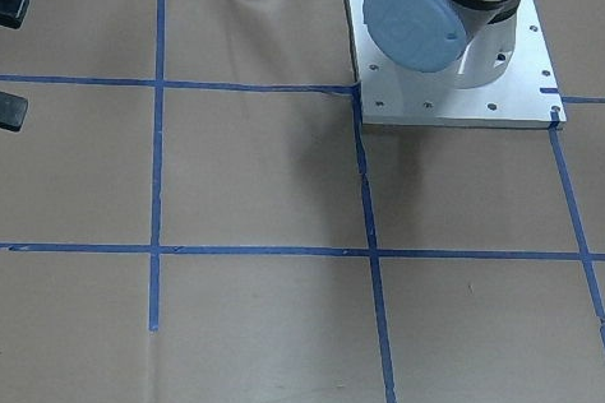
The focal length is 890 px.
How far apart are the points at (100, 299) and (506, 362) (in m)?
0.428
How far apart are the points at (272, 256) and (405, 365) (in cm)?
18.7
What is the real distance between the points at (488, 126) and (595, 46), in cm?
21.5
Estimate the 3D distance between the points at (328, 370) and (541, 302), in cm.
25.1
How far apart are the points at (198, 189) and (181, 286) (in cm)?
13.0
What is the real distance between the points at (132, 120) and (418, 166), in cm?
34.1
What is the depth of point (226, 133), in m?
1.053
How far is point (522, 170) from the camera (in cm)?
104.8
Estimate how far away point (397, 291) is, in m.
0.955
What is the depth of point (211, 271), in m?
0.952
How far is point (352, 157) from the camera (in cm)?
104.5
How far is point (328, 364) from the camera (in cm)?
90.9
